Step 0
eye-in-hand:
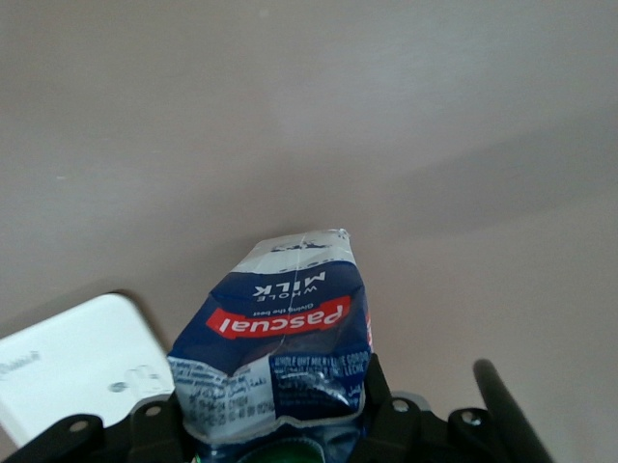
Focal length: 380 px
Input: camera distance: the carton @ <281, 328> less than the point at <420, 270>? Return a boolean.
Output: true
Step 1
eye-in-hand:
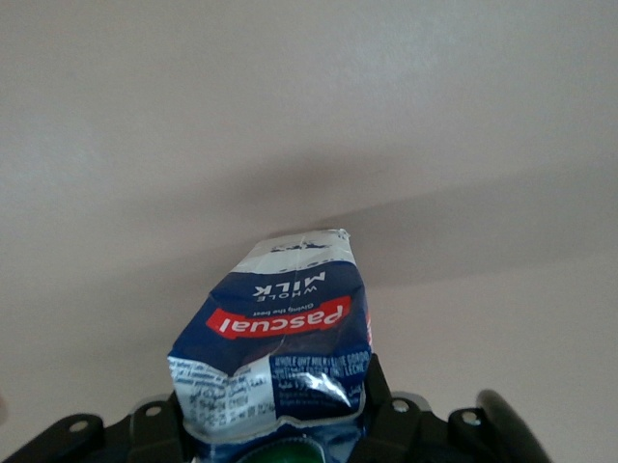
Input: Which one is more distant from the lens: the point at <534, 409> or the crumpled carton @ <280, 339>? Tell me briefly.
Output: The point at <534, 409> lies farther out.
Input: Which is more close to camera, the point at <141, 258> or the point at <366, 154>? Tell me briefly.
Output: The point at <366, 154> is in front.
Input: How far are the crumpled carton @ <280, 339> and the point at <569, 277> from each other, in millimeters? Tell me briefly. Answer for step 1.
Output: ~331 millimeters
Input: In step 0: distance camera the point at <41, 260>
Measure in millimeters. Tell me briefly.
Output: It's roughly 507 millimeters from the lens.
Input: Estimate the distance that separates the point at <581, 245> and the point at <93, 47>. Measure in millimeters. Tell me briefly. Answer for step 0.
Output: The distance is about 625 millimeters.
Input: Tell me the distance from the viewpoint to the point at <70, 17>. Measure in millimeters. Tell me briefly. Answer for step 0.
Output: I'd say 420 millimeters.
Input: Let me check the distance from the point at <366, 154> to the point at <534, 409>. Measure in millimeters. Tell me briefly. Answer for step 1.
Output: I get 321 millimeters.
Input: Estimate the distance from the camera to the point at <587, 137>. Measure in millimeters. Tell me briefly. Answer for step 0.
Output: 415 millimeters or so.
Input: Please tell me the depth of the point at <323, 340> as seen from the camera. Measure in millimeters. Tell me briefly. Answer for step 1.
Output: 117 millimeters from the camera.
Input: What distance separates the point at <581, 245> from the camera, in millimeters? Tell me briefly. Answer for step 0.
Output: Its depth is about 450 millimeters.
